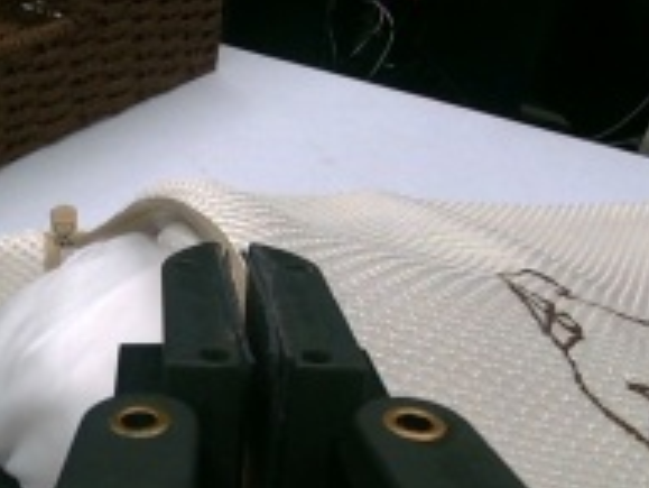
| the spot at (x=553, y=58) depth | 167.5 cm |
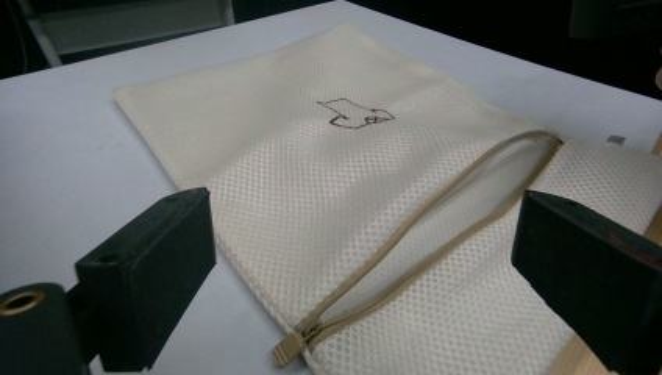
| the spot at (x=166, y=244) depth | 7.0 cm |
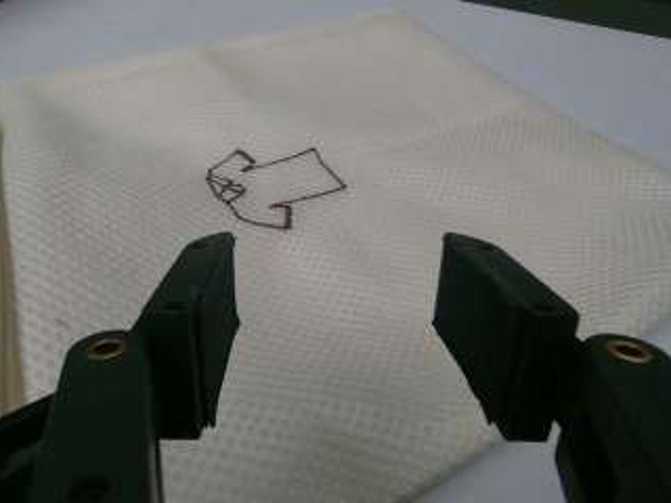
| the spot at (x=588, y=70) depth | 33.8 cm |
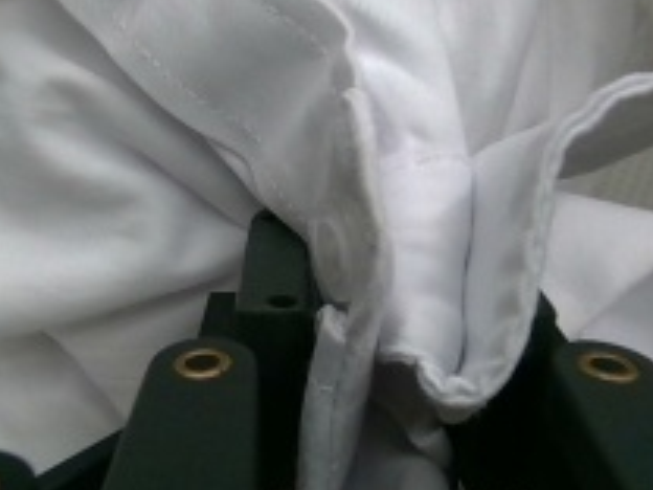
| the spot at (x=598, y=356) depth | 7.2 cm |
